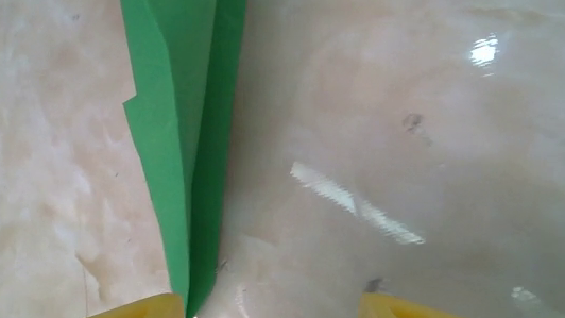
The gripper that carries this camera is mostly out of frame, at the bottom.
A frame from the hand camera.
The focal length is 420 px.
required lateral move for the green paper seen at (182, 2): Left.
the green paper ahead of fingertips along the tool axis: 4 cm.
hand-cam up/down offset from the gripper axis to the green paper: Up 6 cm.
